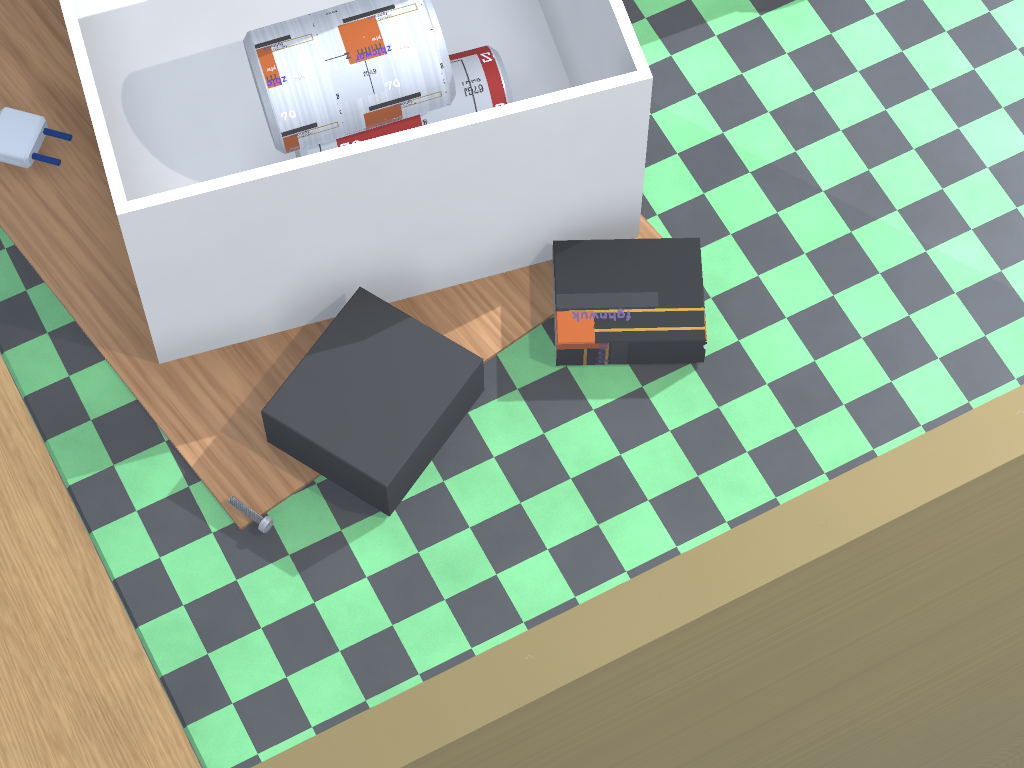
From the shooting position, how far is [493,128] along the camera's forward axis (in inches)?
51.27

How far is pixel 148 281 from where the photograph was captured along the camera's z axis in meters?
1.33

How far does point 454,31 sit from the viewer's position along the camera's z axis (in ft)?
5.00

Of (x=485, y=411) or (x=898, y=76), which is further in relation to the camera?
(x=898, y=76)

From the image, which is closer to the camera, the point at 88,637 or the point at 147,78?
the point at 147,78

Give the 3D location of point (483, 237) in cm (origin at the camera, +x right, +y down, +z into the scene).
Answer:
(-1.7, -8.6, 140.2)

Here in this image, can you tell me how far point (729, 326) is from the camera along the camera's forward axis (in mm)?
1431

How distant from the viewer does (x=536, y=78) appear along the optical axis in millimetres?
1506

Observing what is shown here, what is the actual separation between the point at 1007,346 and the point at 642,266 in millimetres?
224

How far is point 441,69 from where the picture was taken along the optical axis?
1.37 metres

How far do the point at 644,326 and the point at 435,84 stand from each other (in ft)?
0.61

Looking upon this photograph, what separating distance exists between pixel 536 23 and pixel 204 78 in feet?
0.70

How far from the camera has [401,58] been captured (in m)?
1.37

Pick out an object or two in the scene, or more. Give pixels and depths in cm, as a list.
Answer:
- charger (25, 138): 147.2 cm

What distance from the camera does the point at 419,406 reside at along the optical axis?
1.36 meters

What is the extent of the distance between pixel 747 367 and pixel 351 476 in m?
0.25

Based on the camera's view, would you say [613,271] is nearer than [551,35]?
Yes

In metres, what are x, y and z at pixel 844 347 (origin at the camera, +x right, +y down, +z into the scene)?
(0.199, -0.022, 1.425)
